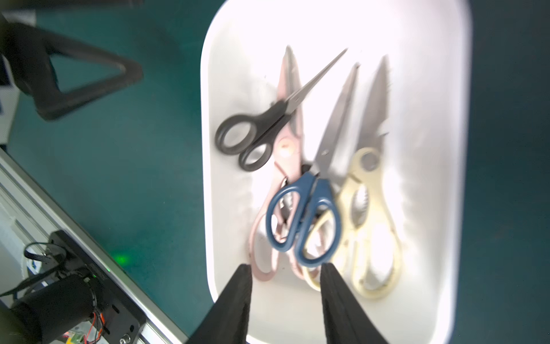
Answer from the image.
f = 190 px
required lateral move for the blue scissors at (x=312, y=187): Right
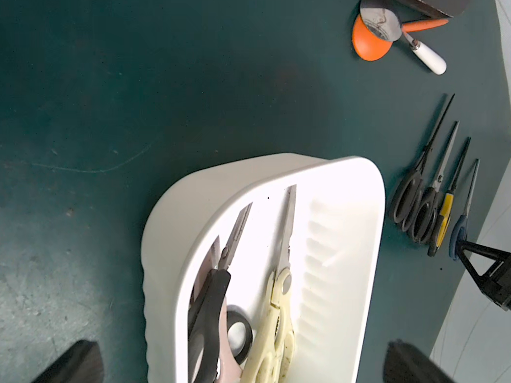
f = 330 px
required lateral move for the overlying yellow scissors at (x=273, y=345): Right
